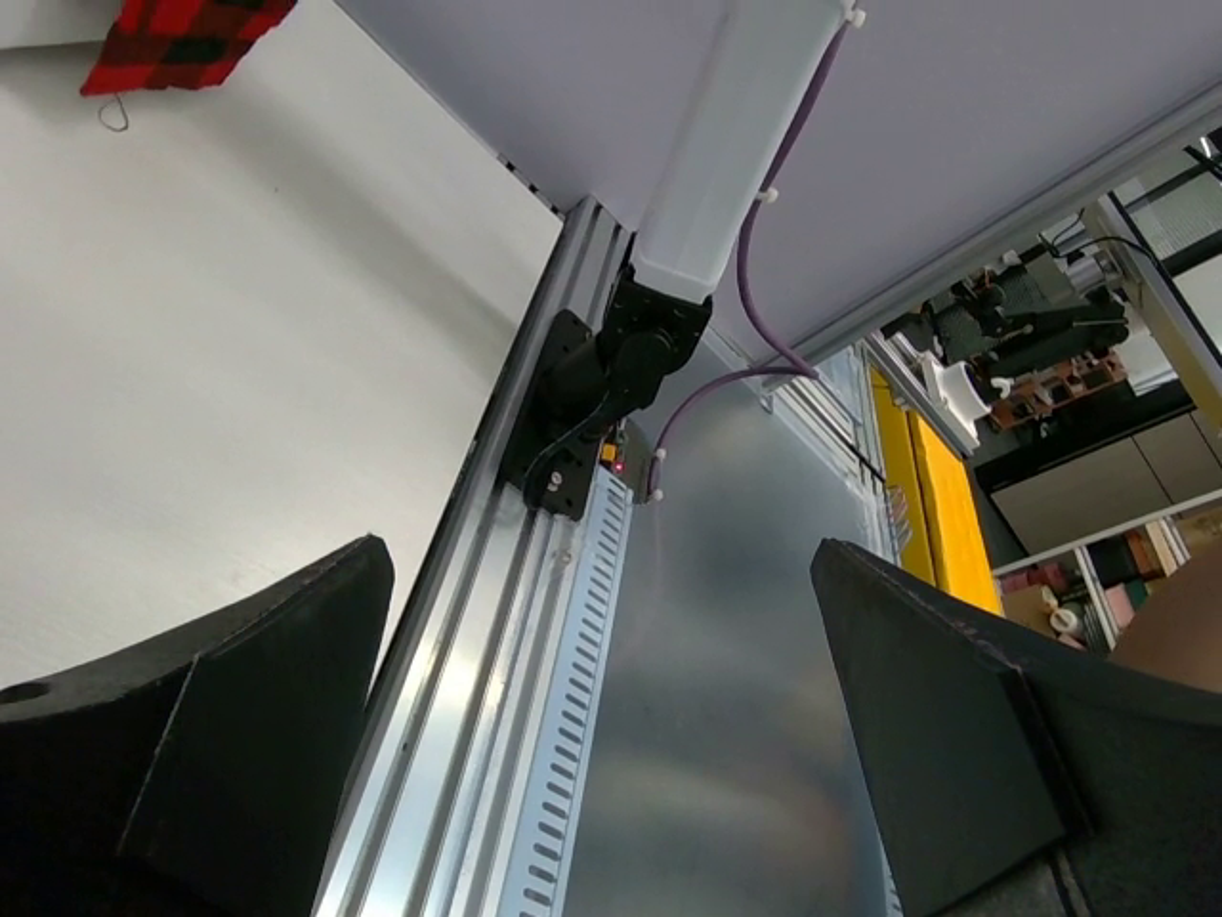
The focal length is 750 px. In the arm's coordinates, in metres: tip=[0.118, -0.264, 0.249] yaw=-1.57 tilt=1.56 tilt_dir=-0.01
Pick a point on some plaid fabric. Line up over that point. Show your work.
Plaid fabric: pixel (163, 42)
Going straight down, the gripper lands at: (164, 805)
Gap right in the image ~ -0.154 m
Gap up in the image ~ 0.354 m
Image right, in the arm's axes = (cos(yaw), sin(yaw)) = (cos(-1.57), sin(-1.57)) = (0.001, -1.000)
Image up, in the arm's axes = (-sin(yaw), cos(yaw)) = (1.000, 0.001)
Move = gap right * image right + gap up * image up = -0.154 * (0.001, -1.000) + 0.354 * (1.000, 0.001) = (0.354, 0.154) m
Goal = tip + move = (0.118, -0.264) + (0.354, 0.154) = (0.472, -0.110) m
Length of the move = sqrt(0.354**2 + 0.154**2) = 0.386 m
Lined up before moving (within 0.02 m)? 0.386 >= 0.02, so no
